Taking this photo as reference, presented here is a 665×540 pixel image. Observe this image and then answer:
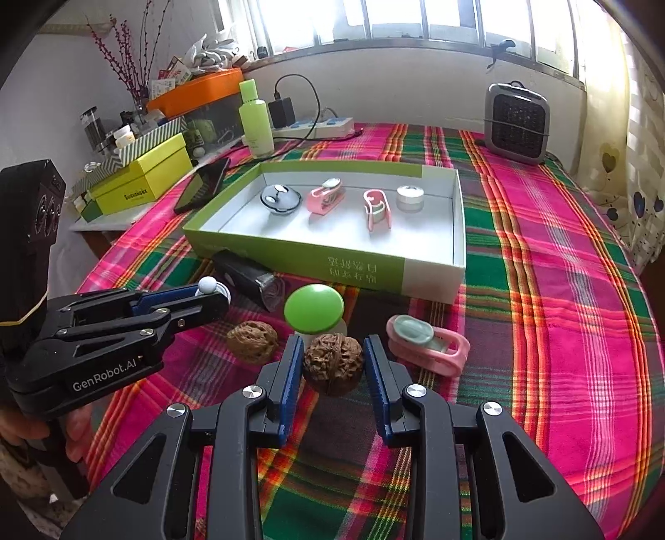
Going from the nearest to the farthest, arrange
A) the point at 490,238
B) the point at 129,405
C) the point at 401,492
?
1. the point at 401,492
2. the point at 129,405
3. the point at 490,238

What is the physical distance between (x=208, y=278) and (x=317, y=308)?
0.241 ft

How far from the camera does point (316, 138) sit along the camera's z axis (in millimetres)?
459

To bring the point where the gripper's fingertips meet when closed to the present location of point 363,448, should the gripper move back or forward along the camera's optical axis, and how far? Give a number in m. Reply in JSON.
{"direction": "back", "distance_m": 0.019}

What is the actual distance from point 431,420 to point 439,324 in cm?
10.0

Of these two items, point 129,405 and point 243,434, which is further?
point 129,405

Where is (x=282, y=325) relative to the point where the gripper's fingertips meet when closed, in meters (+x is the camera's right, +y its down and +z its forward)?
(-0.034, -0.005, 0.042)

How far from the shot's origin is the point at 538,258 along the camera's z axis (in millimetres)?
172

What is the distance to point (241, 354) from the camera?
0.137m

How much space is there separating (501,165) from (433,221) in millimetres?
227

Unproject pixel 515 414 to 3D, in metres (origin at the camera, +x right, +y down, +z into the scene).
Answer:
(0.105, 0.077, 0.101)

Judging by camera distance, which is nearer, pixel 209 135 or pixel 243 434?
pixel 243 434

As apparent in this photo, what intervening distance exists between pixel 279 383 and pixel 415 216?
0.201 meters

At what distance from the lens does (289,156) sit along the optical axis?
0.401m

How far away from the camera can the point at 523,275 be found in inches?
6.48

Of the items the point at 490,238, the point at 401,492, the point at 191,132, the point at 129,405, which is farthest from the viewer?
the point at 191,132

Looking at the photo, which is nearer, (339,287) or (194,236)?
(339,287)

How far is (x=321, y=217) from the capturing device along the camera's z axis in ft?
0.819

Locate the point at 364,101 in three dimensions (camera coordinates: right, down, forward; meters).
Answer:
(0.088, -0.454, 0.537)

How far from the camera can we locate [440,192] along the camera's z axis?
0.244 metres

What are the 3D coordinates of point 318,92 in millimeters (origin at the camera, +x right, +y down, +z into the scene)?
(-33, -498, 551)

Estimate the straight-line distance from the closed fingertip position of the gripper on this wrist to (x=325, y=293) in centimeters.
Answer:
3.4

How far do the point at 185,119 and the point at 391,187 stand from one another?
1.934 ft

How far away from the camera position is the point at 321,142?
0.433 metres

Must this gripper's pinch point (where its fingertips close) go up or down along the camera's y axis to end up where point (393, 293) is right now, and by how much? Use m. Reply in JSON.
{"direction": "up", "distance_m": 0.026}

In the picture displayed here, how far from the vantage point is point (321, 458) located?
0.357ft

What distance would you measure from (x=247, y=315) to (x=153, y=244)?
0.219 meters
